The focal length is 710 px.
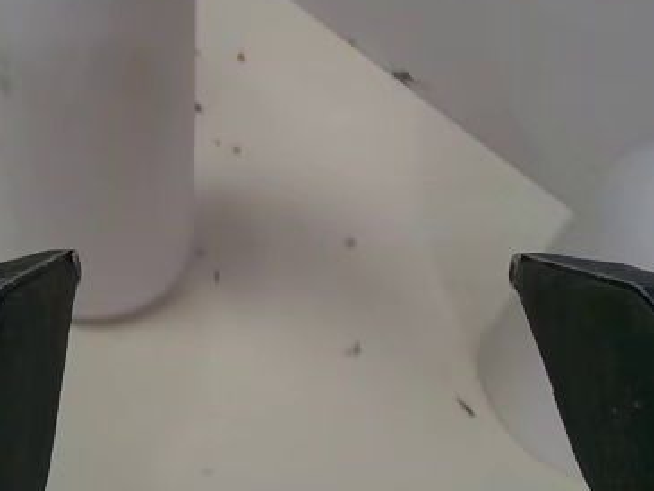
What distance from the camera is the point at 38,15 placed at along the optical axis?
180 mm

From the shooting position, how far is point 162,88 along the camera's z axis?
0.679 ft

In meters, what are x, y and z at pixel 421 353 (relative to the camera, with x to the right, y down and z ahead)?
(0.039, 0.045, 0.309)

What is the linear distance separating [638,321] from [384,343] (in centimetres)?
23.0

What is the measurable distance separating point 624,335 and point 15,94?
7.06 inches

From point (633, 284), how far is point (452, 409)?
22.3 cm

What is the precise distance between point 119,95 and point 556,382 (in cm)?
14.9

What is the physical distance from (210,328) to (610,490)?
0.694ft

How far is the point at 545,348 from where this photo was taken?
10.0 cm

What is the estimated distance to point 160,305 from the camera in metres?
0.282

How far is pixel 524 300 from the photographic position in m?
0.105

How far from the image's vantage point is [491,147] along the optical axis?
1.390ft

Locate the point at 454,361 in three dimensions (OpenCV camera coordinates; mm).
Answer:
(53, 48, 311)

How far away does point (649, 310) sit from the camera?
0.078 metres

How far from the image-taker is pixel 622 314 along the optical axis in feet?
0.270

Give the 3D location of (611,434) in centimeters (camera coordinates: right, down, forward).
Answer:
(3.2, 2.1, 8.5)

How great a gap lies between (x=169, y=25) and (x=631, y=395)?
0.158 m

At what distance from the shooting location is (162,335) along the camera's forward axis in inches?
10.76
